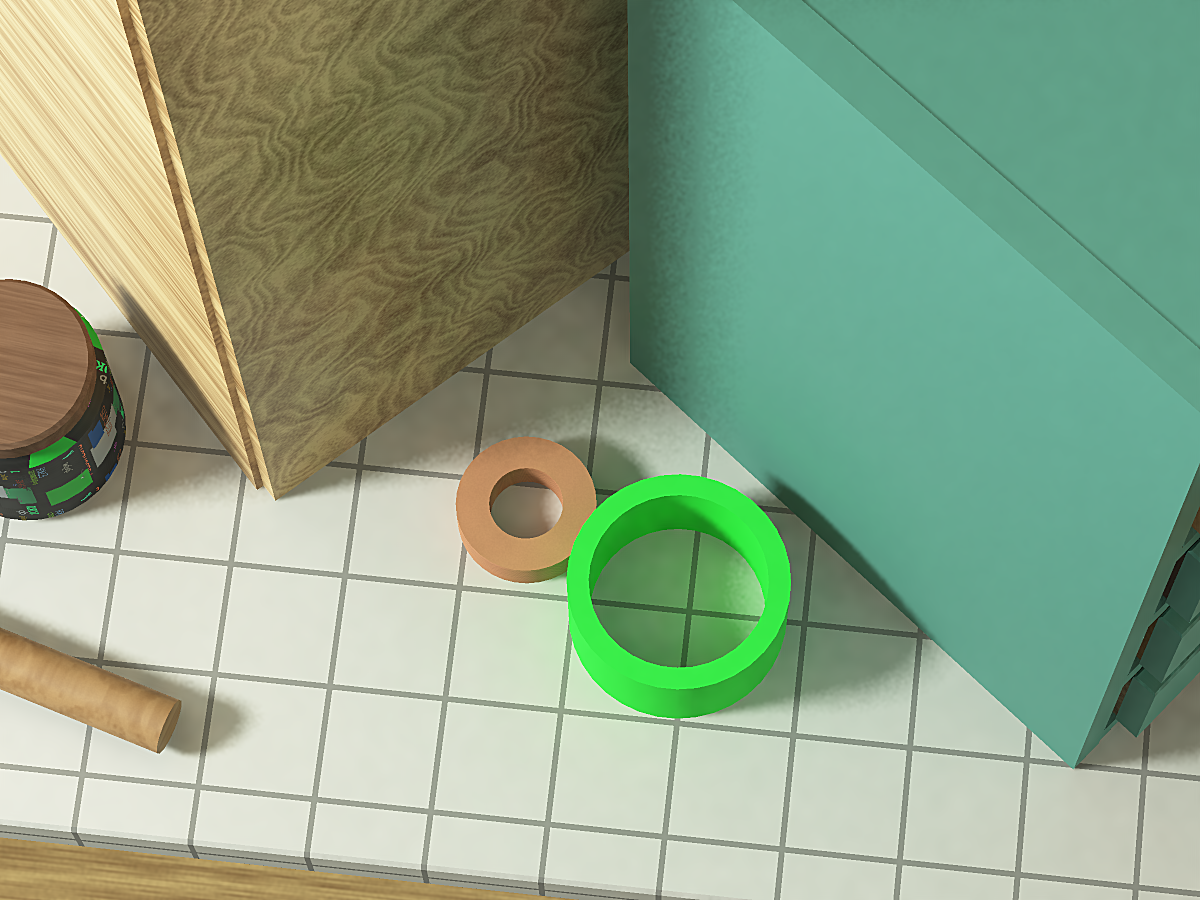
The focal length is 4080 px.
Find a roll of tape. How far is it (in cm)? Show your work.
Position in the image: (685, 512)
Edges: (663, 716), (690, 475)
Apparent size = √((690 - 663)² + (716 - 475)²) = 243 px
True size ≈ 10.3 cm
Distance = focal length × true size / apparent size = 4080 × 10.3 / 243 = 172.9 cm
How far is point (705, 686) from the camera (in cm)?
170.8
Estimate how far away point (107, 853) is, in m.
2.705
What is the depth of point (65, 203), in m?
1.744
